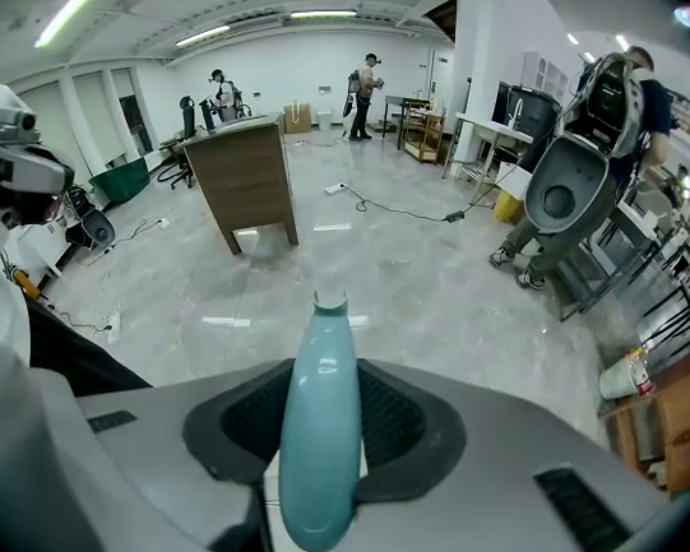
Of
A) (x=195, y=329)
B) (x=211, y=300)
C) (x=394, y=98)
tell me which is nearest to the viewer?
(x=195, y=329)

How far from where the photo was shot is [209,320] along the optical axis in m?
0.86

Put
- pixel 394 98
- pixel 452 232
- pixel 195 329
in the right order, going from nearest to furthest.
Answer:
pixel 195 329 < pixel 452 232 < pixel 394 98

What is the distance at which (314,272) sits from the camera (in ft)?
3.62

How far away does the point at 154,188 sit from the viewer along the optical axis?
6.846 feet

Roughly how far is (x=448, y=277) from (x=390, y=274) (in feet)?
1.18

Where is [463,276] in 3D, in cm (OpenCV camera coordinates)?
(74.2, 0.6, 112.3)

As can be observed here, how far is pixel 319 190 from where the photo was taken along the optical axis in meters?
1.76

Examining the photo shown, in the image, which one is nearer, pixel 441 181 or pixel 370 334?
pixel 370 334

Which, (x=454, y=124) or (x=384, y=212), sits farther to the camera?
(x=454, y=124)

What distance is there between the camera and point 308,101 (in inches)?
142.97

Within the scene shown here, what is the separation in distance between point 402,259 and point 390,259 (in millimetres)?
74

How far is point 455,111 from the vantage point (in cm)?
208.0

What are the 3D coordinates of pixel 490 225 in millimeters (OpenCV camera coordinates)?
(1323, -441, 1513)

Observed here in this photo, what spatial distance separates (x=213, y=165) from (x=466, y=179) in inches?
108.91

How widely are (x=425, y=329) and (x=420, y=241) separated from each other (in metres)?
0.66

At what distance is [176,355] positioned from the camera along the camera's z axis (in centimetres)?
72.3

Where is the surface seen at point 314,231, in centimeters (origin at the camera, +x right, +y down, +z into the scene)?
(-21.8, -31.9, 134.4)

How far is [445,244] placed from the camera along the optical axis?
1.31m

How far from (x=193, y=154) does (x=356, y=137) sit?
138.10 inches

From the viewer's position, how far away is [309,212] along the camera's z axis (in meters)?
1.50

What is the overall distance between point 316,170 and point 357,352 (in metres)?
2.11

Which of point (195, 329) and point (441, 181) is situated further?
point (441, 181)
